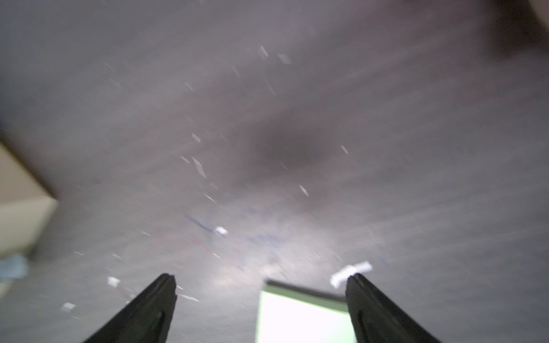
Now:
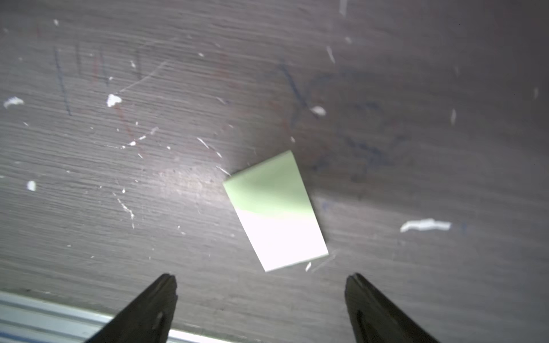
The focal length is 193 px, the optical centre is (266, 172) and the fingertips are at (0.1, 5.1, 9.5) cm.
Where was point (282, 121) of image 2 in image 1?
[205, 248]
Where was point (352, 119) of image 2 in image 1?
[243, 225]
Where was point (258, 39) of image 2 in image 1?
[167, 209]
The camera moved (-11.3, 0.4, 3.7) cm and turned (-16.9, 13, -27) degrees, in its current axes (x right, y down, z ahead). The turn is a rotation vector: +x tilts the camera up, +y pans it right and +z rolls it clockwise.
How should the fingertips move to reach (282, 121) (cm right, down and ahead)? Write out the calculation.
In image 1: (205, 248)
Lens distortion: small
With the camera's turn undone = (205, 248) rotated by (16.9, -13, 27) degrees = (140, 146)
Shift in x = 140 - 282 = -142 px
Pixels from centre = 140 - 266 = -126 px
Depth = (focal length * move right - pixels from centre * move ahead) / shift = (193 * (-11.3) - (-126) * 3.7) / (-142) = (-2180.9 - (-466.2)) / (-142) = -1714.7 / (-142) = 12.1 cm
Right of the camera: about 1.0 cm
Down from the camera: about -3.0 cm
From the fingertips = (right, down, depth) - fingertips = (1.0, -3.0, 12.1) - (0.1, 5.1, 9.5) = (0.9, -8.1, 2.6) cm
Is that point where the fingertips would close? no
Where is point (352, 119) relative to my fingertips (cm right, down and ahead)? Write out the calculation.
In image 1: (243, 225)
Lens distortion: small
With the camera's turn undone = (243, 225) rotated by (16.9, -13, 27) degrees = (190, 143)
Shift in x = 190 - 352 = -162 px
Pixels from centre = 190 - 266 = -76 px
Depth = (focal length * move right - pixels from centre * move ahead) / shift = (193 * (-11.3) - (-76) * 3.7) / (-162) = (-2180.9 - (-281.2)) / (-162) = -1899.7 / (-162) = 11.7 cm
Right of the camera: about 5.3 cm
Down from the camera: about -3.0 cm
From the fingertips = (right, down, depth) - fingertips = (5.3, -3.0, 11.7) - (0.1, 5.1, 9.5) = (5.2, -8.1, 2.2) cm
Is that point where the fingertips would close? no
